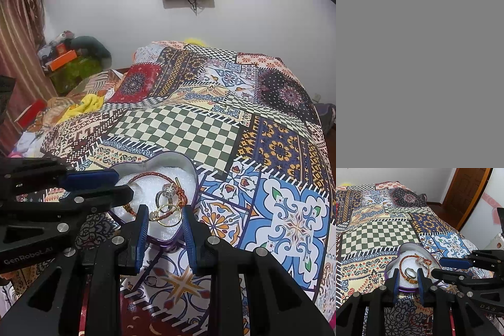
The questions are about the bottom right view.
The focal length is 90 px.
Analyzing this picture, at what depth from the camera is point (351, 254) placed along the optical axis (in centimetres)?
15.1

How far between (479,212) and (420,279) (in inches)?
48.02

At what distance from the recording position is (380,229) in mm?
213

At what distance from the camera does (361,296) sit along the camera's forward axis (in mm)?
62

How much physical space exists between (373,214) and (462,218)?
1156 millimetres

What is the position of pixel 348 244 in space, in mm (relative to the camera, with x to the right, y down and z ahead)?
(-168, -17, 161)

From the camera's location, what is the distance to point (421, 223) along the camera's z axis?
0.296 m

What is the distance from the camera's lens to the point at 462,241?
1.031 ft

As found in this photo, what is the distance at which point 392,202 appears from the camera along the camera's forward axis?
0.481 metres

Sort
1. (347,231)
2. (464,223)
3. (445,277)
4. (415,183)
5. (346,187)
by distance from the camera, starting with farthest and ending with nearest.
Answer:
(415,183)
(464,223)
(346,187)
(347,231)
(445,277)

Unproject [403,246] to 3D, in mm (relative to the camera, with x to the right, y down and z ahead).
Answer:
(-32, -10, 173)

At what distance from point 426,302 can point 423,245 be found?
0.176 meters

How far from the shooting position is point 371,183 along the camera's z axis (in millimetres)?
869

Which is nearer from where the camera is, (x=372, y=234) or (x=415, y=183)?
(x=372, y=234)

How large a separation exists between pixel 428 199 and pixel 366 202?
69.77 inches

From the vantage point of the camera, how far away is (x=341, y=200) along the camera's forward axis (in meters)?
0.288

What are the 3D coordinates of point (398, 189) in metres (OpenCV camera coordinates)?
(-0.153, -0.482, 0.544)

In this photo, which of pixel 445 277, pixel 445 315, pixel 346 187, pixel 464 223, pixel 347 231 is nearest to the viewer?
pixel 445 315

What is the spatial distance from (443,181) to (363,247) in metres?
2.166

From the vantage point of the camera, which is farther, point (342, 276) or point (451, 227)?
point (451, 227)

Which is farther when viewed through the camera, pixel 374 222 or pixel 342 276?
pixel 374 222

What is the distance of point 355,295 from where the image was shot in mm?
56

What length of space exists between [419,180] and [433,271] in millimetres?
1738
